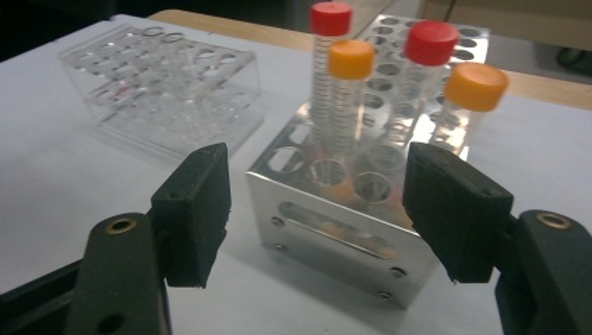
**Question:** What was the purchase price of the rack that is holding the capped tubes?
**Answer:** The purchase price of the rack cannot be determined from the photo.

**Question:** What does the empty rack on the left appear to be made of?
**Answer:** Clear plastic

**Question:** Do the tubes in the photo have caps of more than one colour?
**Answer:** Yes, some of the caps are red and others are orange.

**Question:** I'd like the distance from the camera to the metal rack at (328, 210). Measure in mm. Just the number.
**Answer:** 145

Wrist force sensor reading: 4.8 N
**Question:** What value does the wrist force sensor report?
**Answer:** The wrist force sensor reports 4.8 N.

